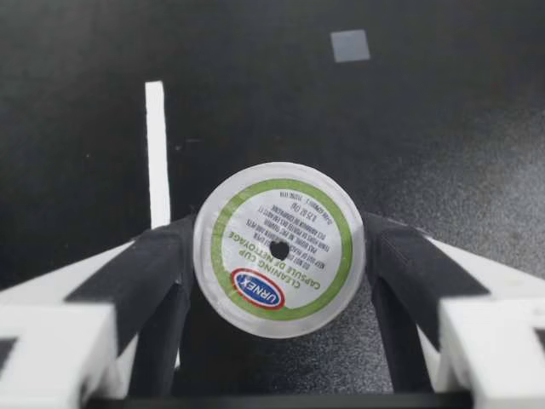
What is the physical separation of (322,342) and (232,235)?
0.131 meters

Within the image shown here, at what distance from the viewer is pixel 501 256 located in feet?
0.826

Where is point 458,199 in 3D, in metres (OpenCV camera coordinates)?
(0.081, -0.001, 0.260)

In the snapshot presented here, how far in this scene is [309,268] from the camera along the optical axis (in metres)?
0.122

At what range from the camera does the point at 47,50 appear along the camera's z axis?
283 millimetres

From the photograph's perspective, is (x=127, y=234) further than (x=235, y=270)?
Yes

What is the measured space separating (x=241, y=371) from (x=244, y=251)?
0.129 metres

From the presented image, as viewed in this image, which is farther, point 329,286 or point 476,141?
point 476,141

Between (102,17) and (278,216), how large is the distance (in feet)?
0.717

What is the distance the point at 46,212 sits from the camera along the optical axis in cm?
25.6

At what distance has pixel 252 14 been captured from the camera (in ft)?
0.954

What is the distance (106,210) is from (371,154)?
129 mm

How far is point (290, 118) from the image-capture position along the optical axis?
0.272 meters

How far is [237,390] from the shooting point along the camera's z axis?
232 millimetres

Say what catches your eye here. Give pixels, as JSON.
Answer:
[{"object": "green-ringed foil lid", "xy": [280, 249]}]

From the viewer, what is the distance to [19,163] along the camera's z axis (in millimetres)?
264

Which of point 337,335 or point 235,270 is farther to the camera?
point 337,335

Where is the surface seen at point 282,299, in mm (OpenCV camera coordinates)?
(-2, 22, 122)
